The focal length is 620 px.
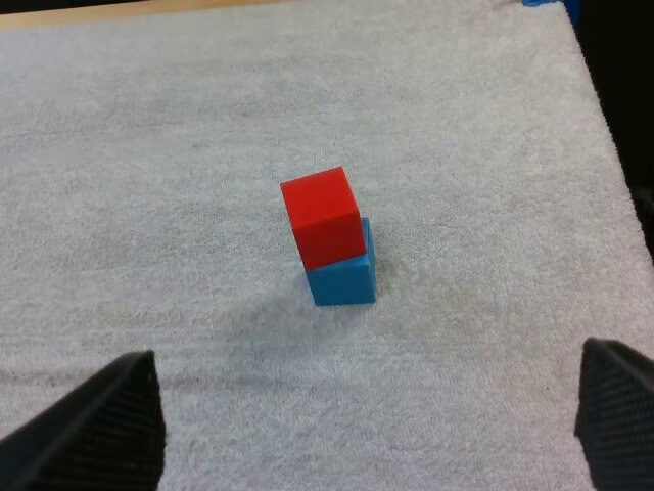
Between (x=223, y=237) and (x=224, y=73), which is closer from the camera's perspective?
(x=223, y=237)

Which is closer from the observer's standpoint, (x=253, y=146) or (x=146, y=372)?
(x=146, y=372)

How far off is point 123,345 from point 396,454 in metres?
0.190

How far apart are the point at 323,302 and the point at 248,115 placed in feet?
0.746

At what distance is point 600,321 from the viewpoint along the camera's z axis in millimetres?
373

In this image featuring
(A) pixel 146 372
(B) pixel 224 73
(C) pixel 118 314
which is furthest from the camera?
(B) pixel 224 73

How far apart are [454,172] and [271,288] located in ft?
0.550

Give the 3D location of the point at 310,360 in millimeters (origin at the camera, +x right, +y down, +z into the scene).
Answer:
(-15, 64, 380)

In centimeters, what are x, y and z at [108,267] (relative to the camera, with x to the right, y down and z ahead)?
(-16.3, 0.9, 45.1)

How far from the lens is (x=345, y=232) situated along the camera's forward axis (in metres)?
0.361

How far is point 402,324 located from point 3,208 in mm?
342

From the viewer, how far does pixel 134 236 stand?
46.9 cm

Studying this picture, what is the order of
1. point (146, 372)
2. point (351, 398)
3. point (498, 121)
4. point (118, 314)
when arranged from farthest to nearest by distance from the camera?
1. point (498, 121)
2. point (118, 314)
3. point (351, 398)
4. point (146, 372)

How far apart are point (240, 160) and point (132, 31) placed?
0.881 feet

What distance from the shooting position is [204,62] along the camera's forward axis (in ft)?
2.027

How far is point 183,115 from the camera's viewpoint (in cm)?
56.4

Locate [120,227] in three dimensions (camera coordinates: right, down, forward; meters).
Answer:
(-0.164, -0.021, 0.478)

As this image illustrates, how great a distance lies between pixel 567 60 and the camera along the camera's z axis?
0.549m

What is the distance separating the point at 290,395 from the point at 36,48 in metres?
0.527

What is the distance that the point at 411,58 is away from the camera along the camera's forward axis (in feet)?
1.906

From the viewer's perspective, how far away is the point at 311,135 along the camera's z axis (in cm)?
52.5

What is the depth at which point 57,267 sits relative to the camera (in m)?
0.457

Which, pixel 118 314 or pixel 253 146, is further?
pixel 253 146
